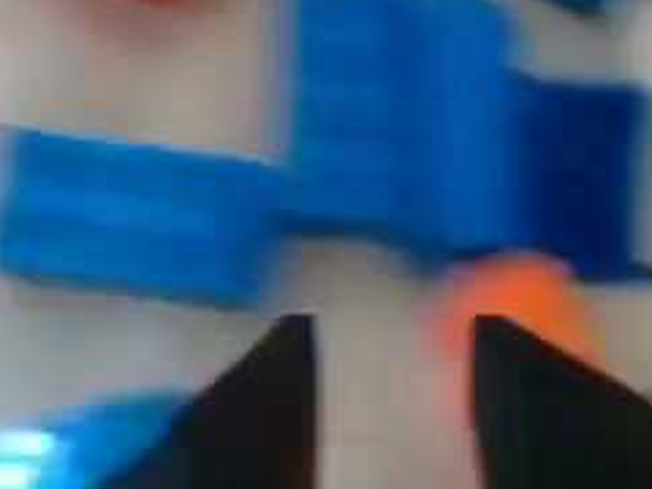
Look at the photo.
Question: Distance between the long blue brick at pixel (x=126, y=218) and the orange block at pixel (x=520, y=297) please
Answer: 0.086 m

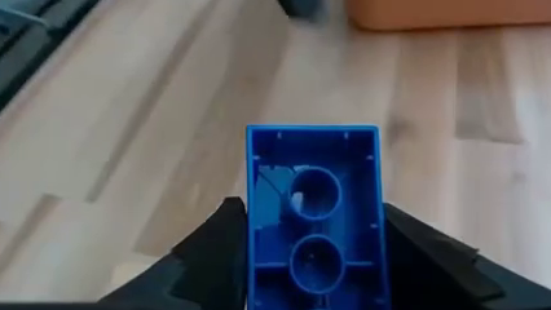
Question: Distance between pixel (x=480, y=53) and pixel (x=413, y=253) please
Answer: 0.275 m

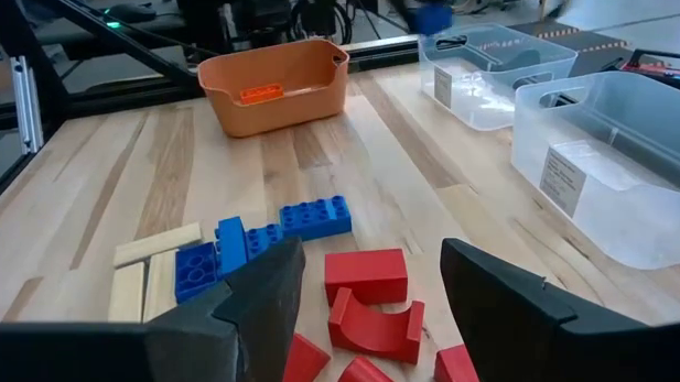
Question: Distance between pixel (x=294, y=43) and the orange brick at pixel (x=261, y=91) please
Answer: 0.095 m

